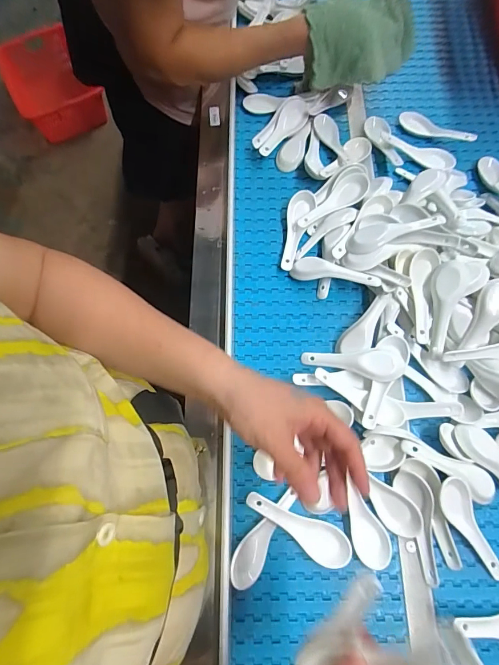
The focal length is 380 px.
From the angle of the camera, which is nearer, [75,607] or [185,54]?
[75,607]

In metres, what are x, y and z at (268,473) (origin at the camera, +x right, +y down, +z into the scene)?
(0.022, 0.159, 0.434)

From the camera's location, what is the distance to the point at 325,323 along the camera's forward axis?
52.6 centimetres

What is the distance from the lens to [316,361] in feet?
1.628

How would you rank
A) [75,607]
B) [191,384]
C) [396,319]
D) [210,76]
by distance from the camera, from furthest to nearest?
[210,76], [396,319], [191,384], [75,607]

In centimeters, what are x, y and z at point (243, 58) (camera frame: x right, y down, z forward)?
(-0.9, -39.3, 54.9)

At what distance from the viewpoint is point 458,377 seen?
1.599ft

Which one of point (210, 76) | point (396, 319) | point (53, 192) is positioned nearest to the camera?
point (396, 319)

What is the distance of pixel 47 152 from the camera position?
1640mm

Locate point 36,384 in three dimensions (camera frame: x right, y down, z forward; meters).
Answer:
(-0.108, 0.026, 0.194)

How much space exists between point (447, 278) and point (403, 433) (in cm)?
19.9

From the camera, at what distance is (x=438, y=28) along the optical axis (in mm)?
761

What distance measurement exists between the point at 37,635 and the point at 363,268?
0.475m

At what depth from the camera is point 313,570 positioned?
429 mm

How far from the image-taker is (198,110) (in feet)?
2.192

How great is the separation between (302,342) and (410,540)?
264 millimetres

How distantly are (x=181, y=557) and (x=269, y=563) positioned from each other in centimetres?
17.7

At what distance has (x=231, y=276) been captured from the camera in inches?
21.55

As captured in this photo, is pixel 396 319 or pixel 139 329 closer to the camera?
pixel 139 329

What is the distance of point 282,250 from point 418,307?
0.664 ft

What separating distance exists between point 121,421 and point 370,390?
315 mm

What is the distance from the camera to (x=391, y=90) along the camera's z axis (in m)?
0.681

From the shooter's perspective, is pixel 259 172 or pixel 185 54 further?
pixel 259 172
